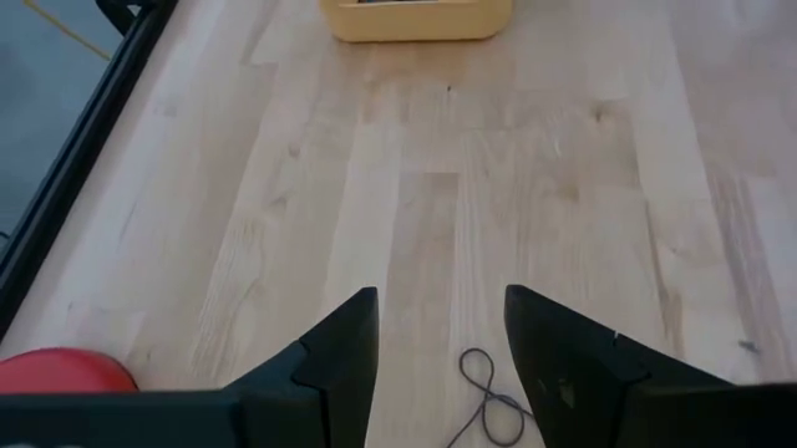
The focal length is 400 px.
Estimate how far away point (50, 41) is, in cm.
189.2
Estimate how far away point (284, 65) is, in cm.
40.8
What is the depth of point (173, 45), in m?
0.444
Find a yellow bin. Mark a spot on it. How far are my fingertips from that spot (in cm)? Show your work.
Where the fingertips would meet: at (439, 298), depth ≈ 11.0 cm
Yellow bin: at (480, 23), depth ≈ 36.7 cm
Forward = object depth - fingertip depth = 36.7 - 11.0 = 25.7 cm
Right of the fingertips ≈ 6.1 cm
Down from the fingertips ≈ -20.7 cm
Straight-line distance = √(forward² + right² + down²) = √(25.7² + 6.1² + (-20.7)²) = 33.6 cm
